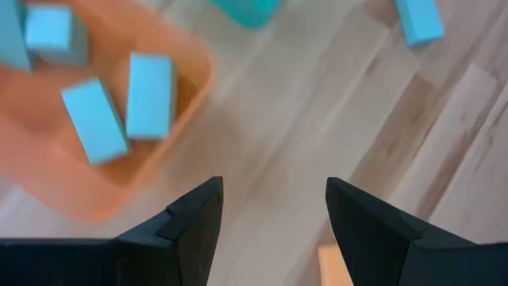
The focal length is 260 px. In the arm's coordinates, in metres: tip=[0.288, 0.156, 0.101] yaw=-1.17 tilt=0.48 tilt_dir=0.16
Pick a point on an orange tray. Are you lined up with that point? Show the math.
Orange tray: at (48, 171)
Where the gripper would land: (252, 182)
Offset right in the picture ≈ -0.163 m
Offset up in the picture ≈ 0.009 m
Picture right, in the arm's axes = (cos(yaw), sin(yaw)) = (cos(-1.17), sin(-1.17)) = (0.390, -0.921)
Picture up, in the arm's axes = (-sin(yaw), cos(yaw)) = (0.921, 0.390)
Move = offset right × picture right + offset up × picture up = -0.163 × (0.390, -0.921) + 0.009 × (0.921, 0.390) = (-0.055, 0.154) m
Goal = tip + move = (0.288, 0.156) + (-0.055, 0.154) = (0.233, 0.310) m
Distance to move = √((-0.055)² + 0.154²) = 0.164 m
Lined up (within 0.02 m)? 0.164 ≥ 0.02, so no
